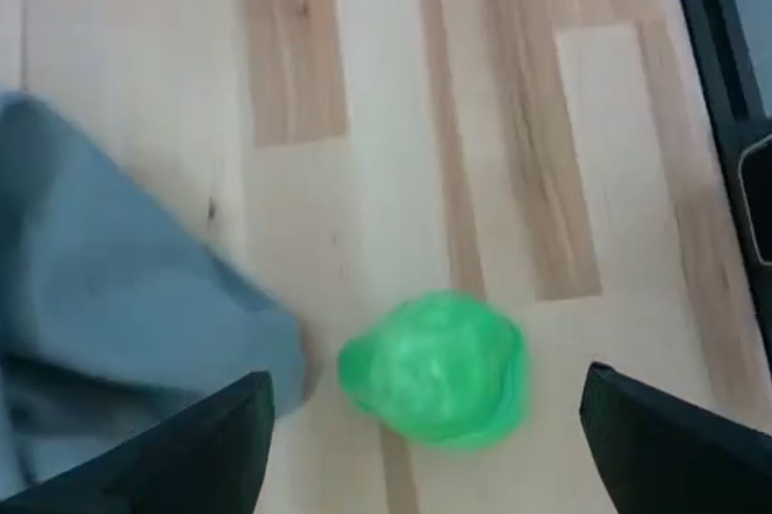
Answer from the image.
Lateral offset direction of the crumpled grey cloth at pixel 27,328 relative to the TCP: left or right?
Left.
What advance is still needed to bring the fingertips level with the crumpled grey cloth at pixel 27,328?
4 centimeters.
